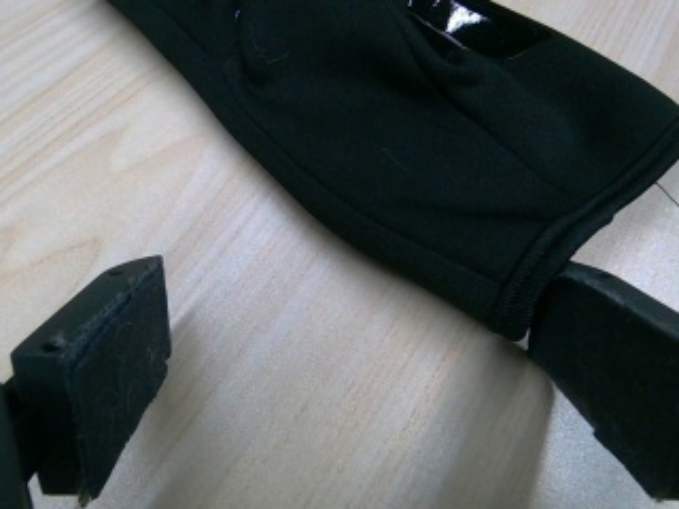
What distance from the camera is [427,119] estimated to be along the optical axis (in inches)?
4.71

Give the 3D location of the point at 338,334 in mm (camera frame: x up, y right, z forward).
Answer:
(-19, 0, 108)

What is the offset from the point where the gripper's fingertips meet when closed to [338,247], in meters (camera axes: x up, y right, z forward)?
(0.009, -0.003, -0.003)

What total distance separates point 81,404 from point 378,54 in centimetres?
10.9

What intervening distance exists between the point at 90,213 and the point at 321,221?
62mm

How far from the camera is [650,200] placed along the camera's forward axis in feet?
0.427

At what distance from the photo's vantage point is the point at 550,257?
0.308 feet

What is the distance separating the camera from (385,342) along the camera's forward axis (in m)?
0.107

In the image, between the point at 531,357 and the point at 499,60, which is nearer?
the point at 531,357

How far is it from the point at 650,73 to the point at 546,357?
0.381 ft

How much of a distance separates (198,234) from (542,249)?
0.263 feet

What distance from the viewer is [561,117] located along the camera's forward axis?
119 millimetres

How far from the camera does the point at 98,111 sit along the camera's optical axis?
0.439 ft

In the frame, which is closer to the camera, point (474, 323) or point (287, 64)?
point (474, 323)

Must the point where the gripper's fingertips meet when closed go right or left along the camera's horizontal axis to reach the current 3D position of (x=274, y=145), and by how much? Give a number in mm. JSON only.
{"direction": "left", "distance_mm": 19}

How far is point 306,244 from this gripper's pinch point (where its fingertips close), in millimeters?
15

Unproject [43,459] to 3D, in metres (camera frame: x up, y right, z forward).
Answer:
(-0.028, -0.041, 0.060)

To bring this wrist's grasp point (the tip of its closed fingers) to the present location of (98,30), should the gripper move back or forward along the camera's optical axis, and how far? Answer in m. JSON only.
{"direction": "forward", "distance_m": 0.037}

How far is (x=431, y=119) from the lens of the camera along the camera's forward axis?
4.71 inches

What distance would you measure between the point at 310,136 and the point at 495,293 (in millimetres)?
59

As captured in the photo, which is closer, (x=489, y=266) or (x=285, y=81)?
(x=489, y=266)

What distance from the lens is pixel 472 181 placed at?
0.348 ft

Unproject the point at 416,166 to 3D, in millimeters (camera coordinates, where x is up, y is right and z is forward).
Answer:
(21, 18, 109)

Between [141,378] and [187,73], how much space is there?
9.7 centimetres

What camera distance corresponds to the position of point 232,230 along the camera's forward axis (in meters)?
0.118
